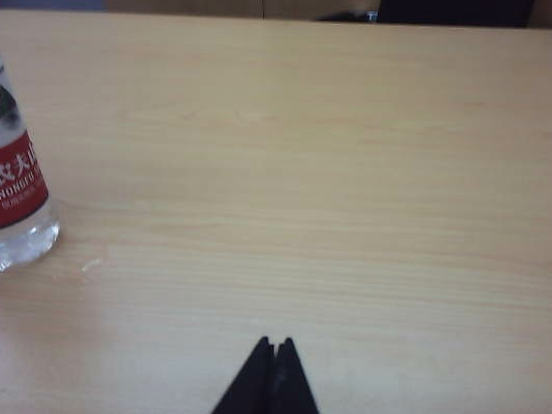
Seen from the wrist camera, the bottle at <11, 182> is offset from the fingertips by 18 centimetres left.
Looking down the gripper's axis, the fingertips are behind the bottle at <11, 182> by 17 centimetres.
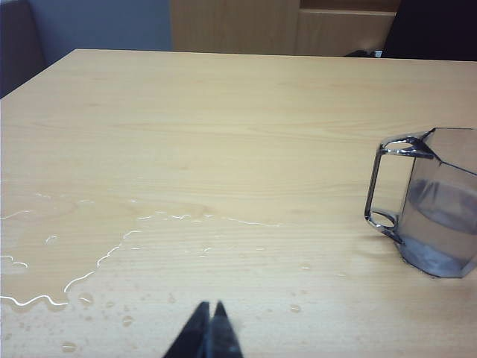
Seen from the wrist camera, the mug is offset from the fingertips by 15 centimetres right.
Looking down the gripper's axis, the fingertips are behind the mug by 14 centimetres.
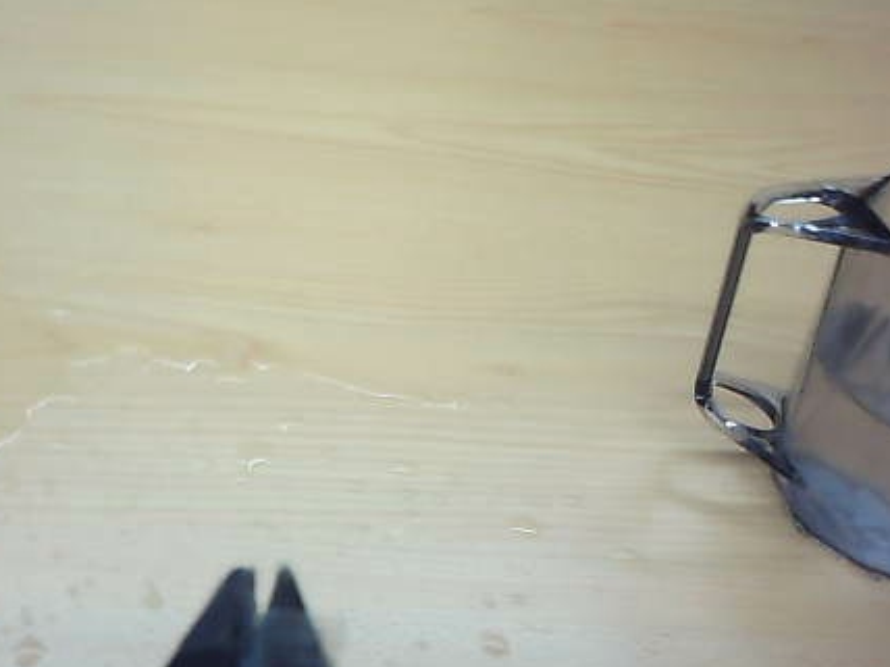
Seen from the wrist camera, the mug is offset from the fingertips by 15 centimetres right.
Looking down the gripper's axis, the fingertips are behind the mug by 14 centimetres.
